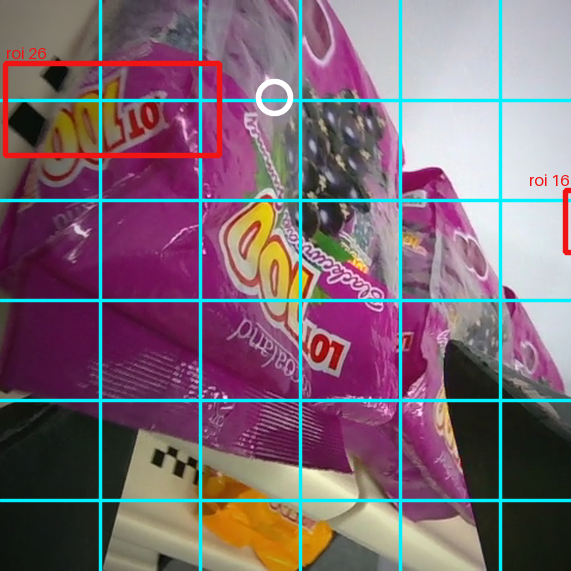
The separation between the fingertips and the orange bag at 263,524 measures 32 cm.
